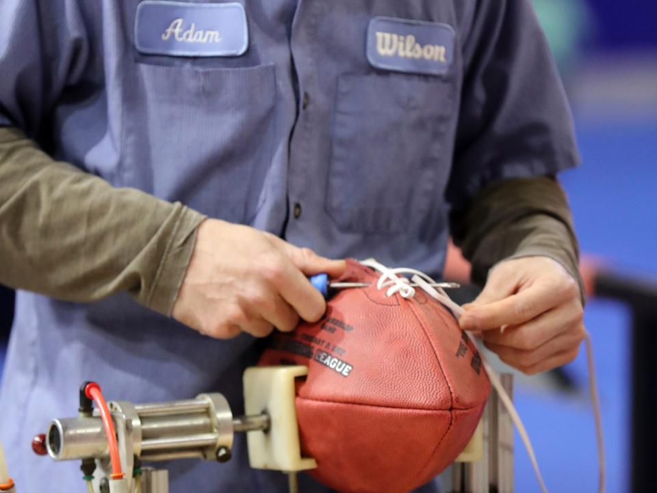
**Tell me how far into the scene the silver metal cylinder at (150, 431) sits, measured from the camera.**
109.7 cm from the camera.

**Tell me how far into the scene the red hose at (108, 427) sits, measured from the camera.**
106.8 cm from the camera.

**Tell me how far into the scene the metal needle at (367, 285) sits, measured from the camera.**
120.0 cm from the camera.

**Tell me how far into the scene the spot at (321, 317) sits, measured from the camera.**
118.5 cm from the camera.

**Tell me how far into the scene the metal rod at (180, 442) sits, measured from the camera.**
111.1 cm from the camera.

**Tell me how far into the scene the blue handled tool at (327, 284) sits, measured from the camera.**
119.1 cm from the camera.

